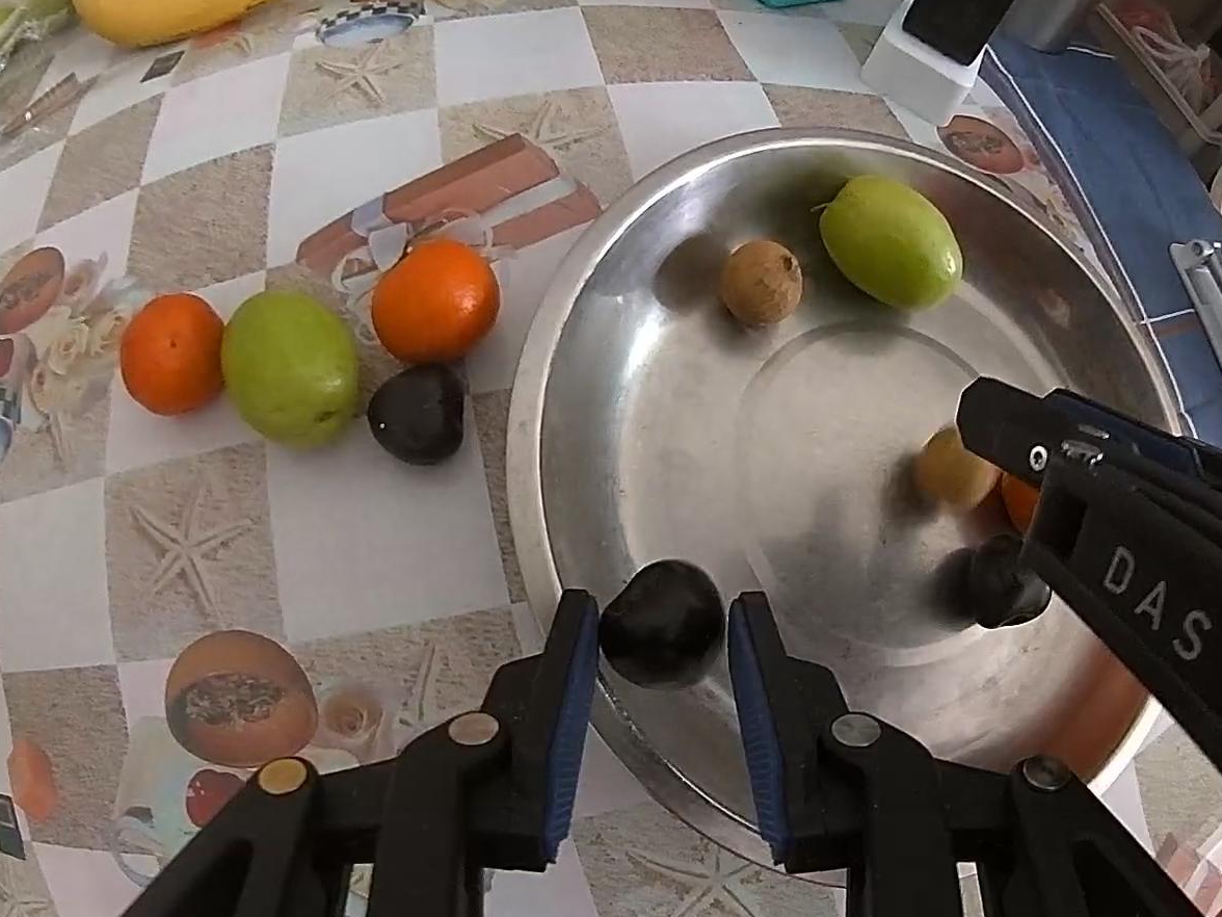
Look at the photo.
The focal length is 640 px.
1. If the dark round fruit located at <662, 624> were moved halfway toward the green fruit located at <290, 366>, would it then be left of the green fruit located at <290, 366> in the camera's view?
no
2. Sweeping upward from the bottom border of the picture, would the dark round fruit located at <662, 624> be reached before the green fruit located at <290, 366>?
yes
